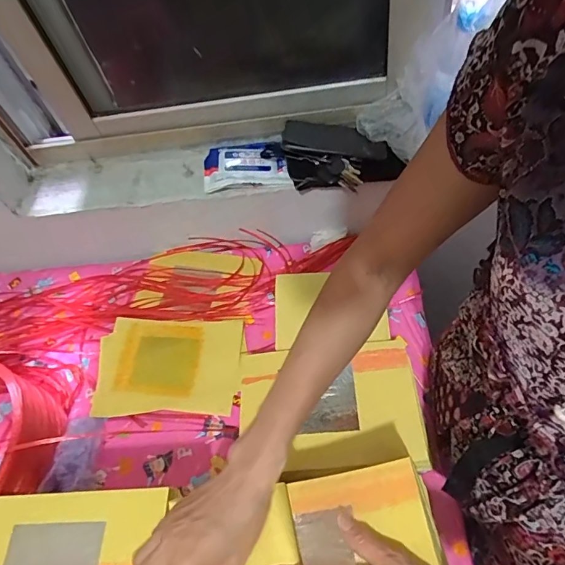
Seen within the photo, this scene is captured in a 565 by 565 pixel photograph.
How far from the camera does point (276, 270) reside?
80.2cm

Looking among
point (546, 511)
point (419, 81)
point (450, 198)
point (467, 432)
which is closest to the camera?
point (450, 198)

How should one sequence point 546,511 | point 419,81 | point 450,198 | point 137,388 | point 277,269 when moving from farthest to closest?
point 277,269, point 137,388, point 419,81, point 546,511, point 450,198

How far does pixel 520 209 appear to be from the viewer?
0.865ft

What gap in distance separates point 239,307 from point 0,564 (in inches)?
17.88

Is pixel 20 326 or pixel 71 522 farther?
pixel 20 326

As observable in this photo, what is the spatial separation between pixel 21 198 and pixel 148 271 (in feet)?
0.912

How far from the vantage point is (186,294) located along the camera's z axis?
79.7 centimetres

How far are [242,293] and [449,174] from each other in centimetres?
49.6

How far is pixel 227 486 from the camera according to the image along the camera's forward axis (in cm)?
36.5

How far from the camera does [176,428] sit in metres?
0.680

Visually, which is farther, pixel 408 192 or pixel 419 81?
pixel 419 81

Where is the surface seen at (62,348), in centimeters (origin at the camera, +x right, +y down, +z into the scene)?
(-39.3, 11.7, 78.8)

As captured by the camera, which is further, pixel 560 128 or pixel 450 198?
pixel 450 198

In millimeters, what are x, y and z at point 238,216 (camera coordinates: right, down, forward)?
(-79, -118, 789)

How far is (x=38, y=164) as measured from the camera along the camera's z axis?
2.826ft

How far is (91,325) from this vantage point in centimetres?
80.4

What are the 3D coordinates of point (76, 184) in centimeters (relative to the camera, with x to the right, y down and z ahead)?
(-39.3, -18.7, 84.5)

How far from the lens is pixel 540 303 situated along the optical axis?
0.260 metres

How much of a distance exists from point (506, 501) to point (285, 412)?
24.0cm

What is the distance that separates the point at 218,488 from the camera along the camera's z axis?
36.7cm

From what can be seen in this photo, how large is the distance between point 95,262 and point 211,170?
1.123 feet

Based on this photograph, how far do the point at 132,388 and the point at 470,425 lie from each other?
0.517m
